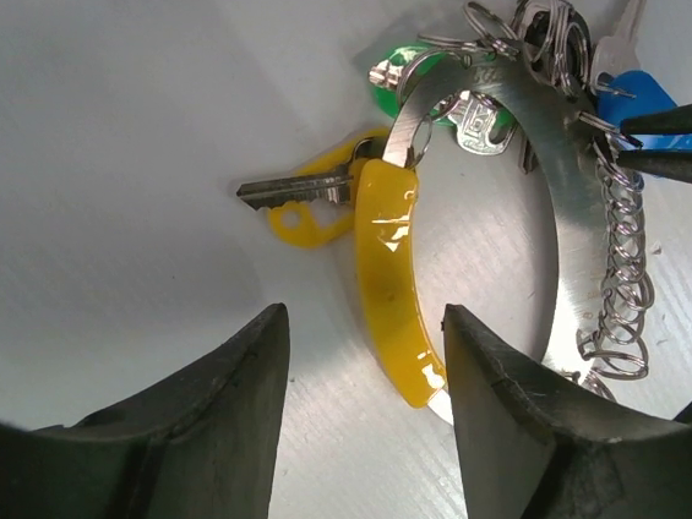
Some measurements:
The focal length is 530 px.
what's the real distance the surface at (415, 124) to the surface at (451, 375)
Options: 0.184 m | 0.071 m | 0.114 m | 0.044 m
0.071 m
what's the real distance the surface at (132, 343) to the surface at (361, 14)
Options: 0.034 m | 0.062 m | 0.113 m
0.113 m
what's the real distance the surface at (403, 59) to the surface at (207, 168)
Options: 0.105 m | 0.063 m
0.063 m
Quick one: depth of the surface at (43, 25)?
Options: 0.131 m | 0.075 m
0.131 m
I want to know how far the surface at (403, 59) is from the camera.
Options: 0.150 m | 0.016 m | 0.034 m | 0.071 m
0.150 m
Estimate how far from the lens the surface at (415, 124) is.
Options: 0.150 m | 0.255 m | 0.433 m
0.150 m
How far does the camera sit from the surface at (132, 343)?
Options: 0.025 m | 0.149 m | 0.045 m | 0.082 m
0.149 m
